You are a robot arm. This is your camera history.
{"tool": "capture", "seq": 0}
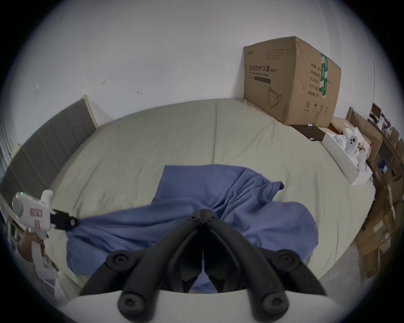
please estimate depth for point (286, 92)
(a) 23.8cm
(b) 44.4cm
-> (b) 44.4cm
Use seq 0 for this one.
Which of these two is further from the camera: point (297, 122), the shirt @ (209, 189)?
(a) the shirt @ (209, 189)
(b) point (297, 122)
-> (b) point (297, 122)
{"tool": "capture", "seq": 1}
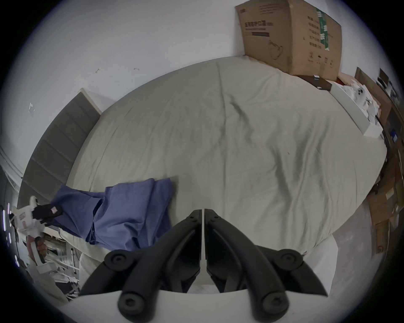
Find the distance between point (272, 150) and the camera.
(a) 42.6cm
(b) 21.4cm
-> (b) 21.4cm
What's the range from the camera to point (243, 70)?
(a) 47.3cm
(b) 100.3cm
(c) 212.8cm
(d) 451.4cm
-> (a) 47.3cm
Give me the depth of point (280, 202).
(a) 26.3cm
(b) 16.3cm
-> (b) 16.3cm
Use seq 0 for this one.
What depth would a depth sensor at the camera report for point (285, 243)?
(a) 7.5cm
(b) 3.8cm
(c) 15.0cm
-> (c) 15.0cm
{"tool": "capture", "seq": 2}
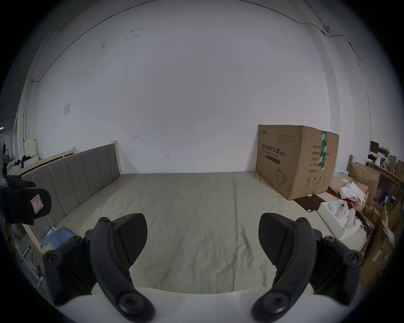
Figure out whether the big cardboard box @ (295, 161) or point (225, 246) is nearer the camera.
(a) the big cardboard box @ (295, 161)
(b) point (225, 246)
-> (b) point (225, 246)
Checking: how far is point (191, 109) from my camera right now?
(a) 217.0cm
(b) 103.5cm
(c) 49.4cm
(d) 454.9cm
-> (b) 103.5cm
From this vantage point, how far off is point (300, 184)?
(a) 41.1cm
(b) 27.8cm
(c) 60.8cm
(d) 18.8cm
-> (c) 60.8cm
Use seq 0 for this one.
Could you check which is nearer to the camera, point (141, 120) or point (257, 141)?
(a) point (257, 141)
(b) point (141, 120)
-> (a) point (257, 141)
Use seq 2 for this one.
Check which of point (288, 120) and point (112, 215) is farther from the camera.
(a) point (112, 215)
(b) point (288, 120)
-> (b) point (288, 120)
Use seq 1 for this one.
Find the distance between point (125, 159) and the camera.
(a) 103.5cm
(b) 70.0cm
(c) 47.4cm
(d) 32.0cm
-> (d) 32.0cm
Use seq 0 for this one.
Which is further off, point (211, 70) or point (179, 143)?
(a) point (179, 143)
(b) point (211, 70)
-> (b) point (211, 70)
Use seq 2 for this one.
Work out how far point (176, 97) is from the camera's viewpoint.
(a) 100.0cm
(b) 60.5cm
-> (a) 100.0cm
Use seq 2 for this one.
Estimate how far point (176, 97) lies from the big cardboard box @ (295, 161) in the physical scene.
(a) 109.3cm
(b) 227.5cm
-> (a) 109.3cm
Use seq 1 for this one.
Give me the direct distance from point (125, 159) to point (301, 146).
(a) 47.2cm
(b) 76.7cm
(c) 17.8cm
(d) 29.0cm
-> (a) 47.2cm
